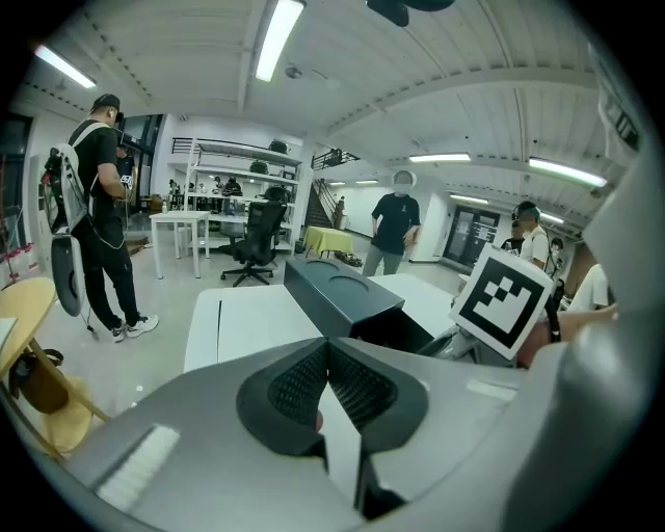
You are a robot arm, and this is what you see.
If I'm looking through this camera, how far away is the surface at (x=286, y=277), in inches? It's about 14.8 in away.
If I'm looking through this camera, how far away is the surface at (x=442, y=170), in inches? It's about 132.4 in away.
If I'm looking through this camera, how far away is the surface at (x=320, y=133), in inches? It's about 113.2 in away.
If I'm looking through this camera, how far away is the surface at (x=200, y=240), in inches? It's about 93.8 in away.
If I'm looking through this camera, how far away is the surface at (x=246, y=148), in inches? It's about 80.1 in away.
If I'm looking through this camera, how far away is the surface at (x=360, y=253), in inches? It's about 175.9 in away.
